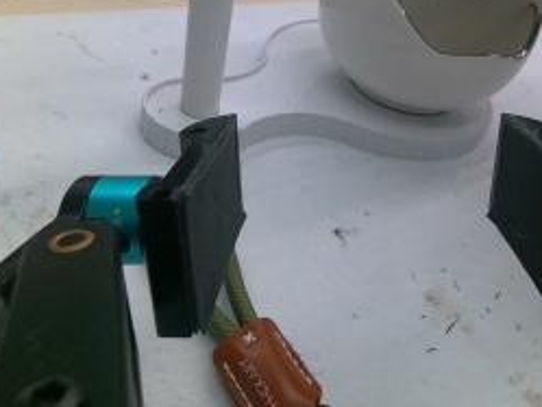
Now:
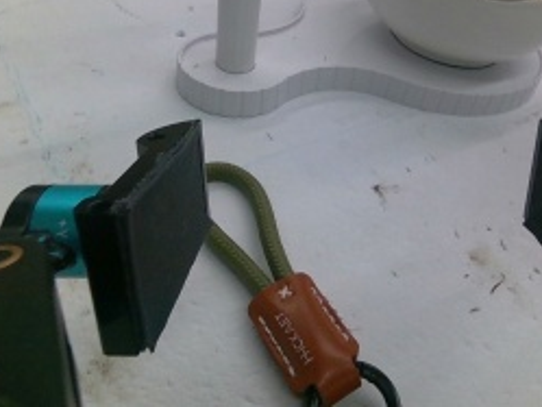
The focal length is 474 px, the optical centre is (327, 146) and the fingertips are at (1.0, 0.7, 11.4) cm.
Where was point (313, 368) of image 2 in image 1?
out of view
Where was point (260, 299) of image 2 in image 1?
[224, 345]
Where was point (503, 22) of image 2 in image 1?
[454, 74]
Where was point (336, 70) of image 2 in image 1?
[298, 116]
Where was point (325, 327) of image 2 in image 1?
[288, 371]
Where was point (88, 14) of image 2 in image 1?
[49, 55]
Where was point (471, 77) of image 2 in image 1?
[425, 124]
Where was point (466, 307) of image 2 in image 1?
[424, 348]
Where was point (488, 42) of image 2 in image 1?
[441, 92]
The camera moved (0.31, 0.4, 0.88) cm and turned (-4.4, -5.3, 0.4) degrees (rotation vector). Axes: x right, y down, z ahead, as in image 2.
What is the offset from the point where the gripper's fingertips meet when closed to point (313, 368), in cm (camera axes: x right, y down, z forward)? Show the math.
In image 1: out of view, so can't triangulate
Depth: about 13.9 cm
Right of the camera = (x - centre x) * depth / focal length = (313 - 327) * 13.9 / 474 = -0.4 cm
Down from the camera = (y - centre y) * depth / focal length = (368 - 146) * 13.9 / 474 = 6.5 cm
Offset = (right, down, depth) - fingertips = (-0.4, 6.5, 13.9) - (1.0, 0.7, 11.4) = (-1.4, 5.8, 2.5) cm
Between the fingers? no
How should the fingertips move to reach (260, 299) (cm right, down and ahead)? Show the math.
In image 1: (224, 345)
Lens distortion: small
With the camera's turn undone = (224, 345) rotated by (4.4, 5.3, -0.4) degrees = (273, 301)
Shift in x = 273 - 260 = 13 px
Pixels from centre = 273 - 327 = -54 px
Depth = (focal length * move right - pixels from centre * move ahead) / shift = (474 * 0.31 - (-54) * 0.88) / 13 = (146.94 - (-47.52)) / 13 = 194.46 / 13 = 15.0 cm
Right of the camera = (x - centre x) * depth / focal length = (260 - 327) * 15.0 / 474 = -2.1 cm
Down from the camera = (y - centre y) * depth / focal length = (299 - 146) * 15.0 / 474 = 4.8 cm
Offset = (right, down, depth) - fingertips = (-2.1, 4.8, 15.0) - (1.0, 0.7, 11.4) = (-3.1, 4.1, 3.6) cm
Between the fingers? no
